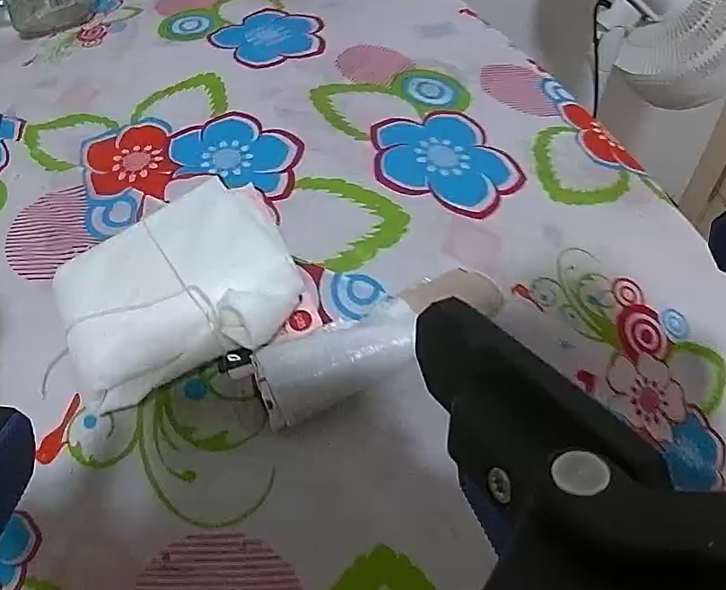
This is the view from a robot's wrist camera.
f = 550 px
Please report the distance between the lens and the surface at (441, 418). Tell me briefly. The surface at (441, 418) sits about 19.6 cm away.
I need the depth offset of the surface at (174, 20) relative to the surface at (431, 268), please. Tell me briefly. by 13.7 cm
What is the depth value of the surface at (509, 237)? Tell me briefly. It's roughly 25.2 cm from the lens.
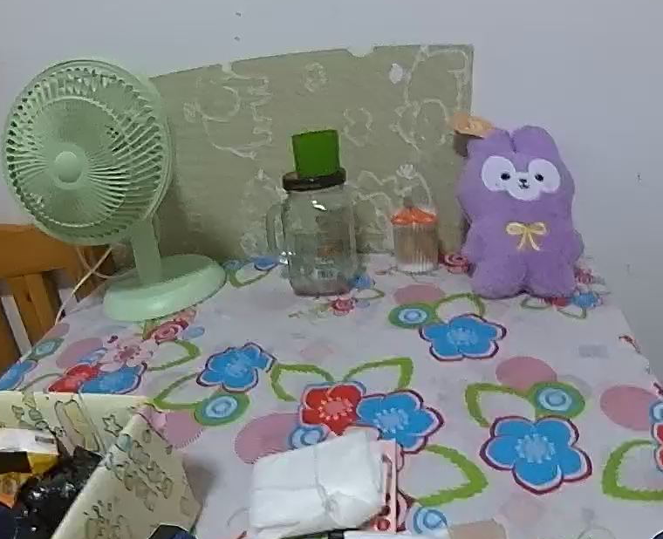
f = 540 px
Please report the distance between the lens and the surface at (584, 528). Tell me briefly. The surface at (584, 528) sits about 27.2 cm away.
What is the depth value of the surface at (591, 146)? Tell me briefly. It's roughly 63.2 cm from the lens.
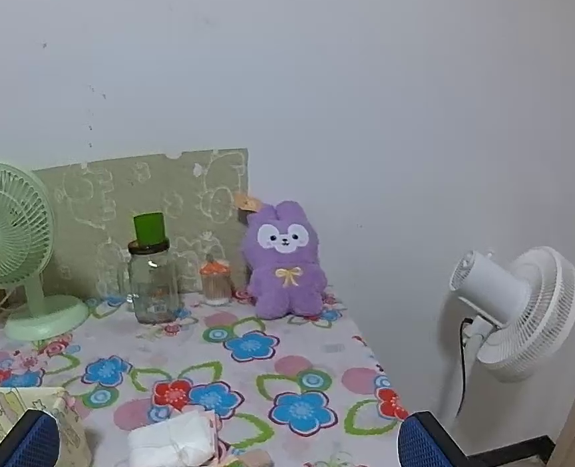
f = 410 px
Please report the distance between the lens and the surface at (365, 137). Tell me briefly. The surface at (365, 137) sits about 79.3 cm away.
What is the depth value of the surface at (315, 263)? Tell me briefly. It's roughly 72.4 cm from the lens.
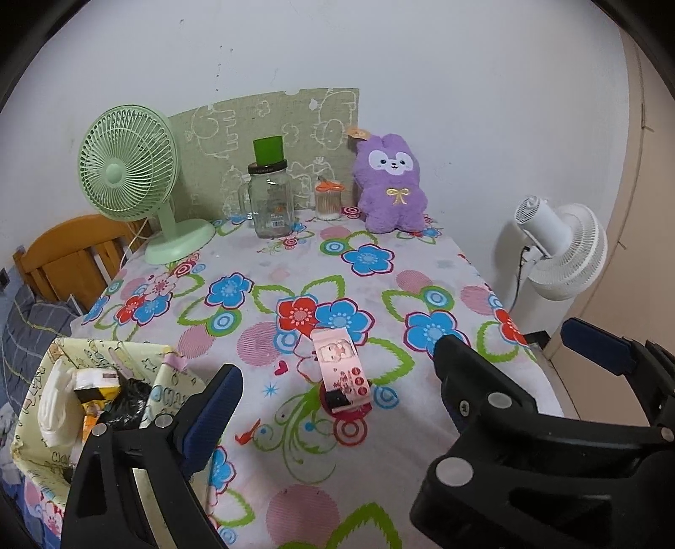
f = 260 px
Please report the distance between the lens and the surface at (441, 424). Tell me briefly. The surface at (441, 424) sits about 20.1 cm away.
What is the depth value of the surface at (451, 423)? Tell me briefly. It's roughly 20.0 cm from the lens.
